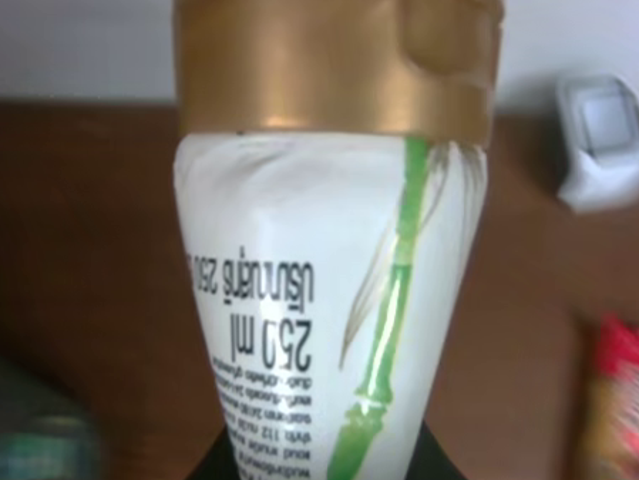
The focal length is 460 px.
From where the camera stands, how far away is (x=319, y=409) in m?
0.060

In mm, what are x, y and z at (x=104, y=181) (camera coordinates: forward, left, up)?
(581, 269, 73)

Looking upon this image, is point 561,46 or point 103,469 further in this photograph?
point 561,46

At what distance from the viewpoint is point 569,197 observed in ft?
1.823

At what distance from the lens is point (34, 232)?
0.548 metres

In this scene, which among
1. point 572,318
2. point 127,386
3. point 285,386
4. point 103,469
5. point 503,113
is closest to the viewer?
point 285,386

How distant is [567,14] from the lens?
0.438m

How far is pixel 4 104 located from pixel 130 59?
0.777ft

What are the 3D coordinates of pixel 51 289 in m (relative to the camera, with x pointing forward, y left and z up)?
(0.514, 0.295, -0.055)

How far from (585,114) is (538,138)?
80mm

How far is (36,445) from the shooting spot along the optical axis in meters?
0.418

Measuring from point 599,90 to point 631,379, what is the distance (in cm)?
32.0

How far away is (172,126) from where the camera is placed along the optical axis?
2.037 feet

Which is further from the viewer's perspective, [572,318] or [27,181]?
[27,181]

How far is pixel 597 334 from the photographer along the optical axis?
0.493 m

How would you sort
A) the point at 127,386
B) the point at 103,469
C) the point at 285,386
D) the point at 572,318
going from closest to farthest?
the point at 285,386 → the point at 103,469 → the point at 127,386 → the point at 572,318

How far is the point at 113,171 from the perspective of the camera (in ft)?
1.930

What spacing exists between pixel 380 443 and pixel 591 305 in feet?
1.764

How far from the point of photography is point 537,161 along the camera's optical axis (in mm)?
598

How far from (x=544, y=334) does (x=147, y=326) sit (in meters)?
0.426

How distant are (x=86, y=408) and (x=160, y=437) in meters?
0.081

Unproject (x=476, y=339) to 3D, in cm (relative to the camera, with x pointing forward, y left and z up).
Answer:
(49.1, -16.8, -10.6)

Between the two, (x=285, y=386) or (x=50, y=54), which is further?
(x=50, y=54)
